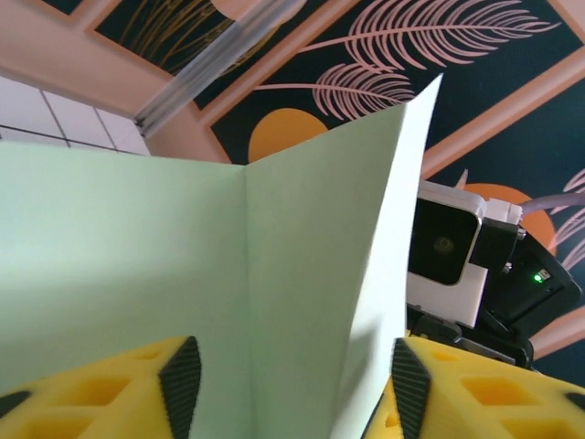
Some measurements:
Tell me the distance from the camera to pixel (154, 374).
[A] 70 mm
[B] 34 mm
A
If you measured straight from pixel (172, 420) to pixel (286, 123) with a ruler, what would you get?
[A] 1024 mm
[B] 708 mm
B
which is deeper pixel (166, 360) or pixel (196, 42)
[A] pixel (196, 42)
[B] pixel (166, 360)
A
Work out how far pixel (196, 42) is from pixel (154, 374).
[A] 1192 mm
[B] 2850 mm
[C] 770 mm
[D] 1843 mm
C
Given pixel (286, 123) and pixel (172, 420), return the one farther from the camera.
[A] pixel (172, 420)
[B] pixel (286, 123)
B
